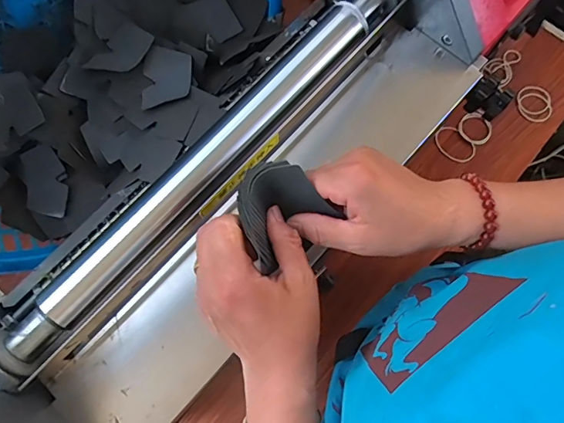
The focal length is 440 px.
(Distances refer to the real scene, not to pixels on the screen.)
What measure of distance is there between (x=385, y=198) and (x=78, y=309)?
0.27 m

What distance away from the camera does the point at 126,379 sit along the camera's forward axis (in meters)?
0.38

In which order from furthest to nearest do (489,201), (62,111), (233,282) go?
(62,111)
(489,201)
(233,282)

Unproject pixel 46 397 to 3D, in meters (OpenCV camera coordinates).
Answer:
(-0.197, 0.155, 0.368)

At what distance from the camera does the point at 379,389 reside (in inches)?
9.86

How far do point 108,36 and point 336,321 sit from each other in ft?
1.51

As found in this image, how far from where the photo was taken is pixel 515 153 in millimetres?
654

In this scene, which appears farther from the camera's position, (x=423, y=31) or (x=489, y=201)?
(x=423, y=31)

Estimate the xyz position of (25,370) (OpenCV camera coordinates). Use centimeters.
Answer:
(-20.4, 12.6, 34.9)

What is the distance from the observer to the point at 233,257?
0.28 meters

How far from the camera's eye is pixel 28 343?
34.9cm

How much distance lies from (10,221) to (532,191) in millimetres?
542

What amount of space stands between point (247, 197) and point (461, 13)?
287 mm

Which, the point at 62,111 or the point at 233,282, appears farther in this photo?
the point at 62,111

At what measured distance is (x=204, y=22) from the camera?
0.56 m

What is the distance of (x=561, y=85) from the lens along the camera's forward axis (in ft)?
2.15

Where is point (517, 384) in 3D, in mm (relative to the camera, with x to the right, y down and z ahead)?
(99, 72, 185)

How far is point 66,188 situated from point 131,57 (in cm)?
17.0

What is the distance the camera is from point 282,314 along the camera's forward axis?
288 mm

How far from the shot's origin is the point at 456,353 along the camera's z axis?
22.0 centimetres

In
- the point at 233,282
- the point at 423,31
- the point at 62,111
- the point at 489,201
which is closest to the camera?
the point at 233,282

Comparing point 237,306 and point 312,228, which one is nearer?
point 237,306

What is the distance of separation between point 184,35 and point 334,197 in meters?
0.37
